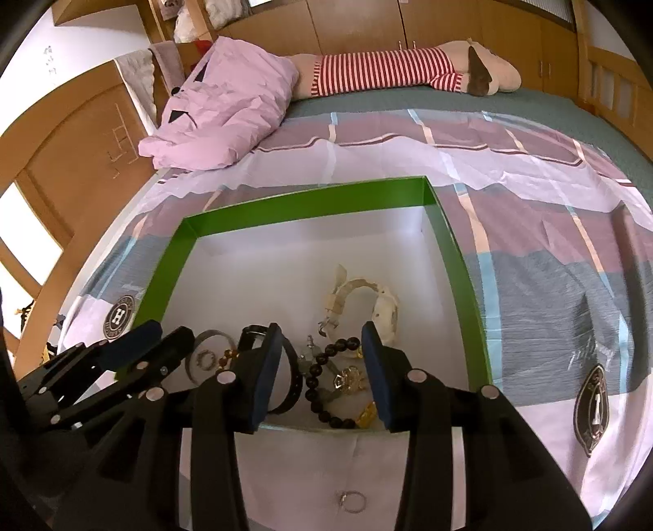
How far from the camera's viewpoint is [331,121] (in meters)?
0.532

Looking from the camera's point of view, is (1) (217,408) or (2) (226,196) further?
(2) (226,196)

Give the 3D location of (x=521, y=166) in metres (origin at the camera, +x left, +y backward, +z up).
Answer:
(-0.335, -0.301, 0.169)

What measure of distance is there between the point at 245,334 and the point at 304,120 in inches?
23.37

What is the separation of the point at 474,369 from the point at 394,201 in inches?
6.68

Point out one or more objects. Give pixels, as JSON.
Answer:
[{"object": "black band", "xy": [292, 382]}]

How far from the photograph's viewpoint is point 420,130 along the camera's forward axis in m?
0.427

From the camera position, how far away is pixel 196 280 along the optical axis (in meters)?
0.284

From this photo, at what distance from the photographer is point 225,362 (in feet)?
0.649

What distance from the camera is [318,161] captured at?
1.372 feet

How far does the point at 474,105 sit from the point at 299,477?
856 millimetres

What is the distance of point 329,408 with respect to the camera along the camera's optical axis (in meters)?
0.171

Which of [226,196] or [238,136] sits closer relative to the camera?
[226,196]

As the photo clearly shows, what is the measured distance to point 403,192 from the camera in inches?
8.88

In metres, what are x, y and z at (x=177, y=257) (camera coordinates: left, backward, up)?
(0.166, -0.252, 0.010)

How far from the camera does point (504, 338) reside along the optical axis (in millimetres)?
167

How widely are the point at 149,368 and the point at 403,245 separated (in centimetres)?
24.6

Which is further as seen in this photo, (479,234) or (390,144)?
(390,144)
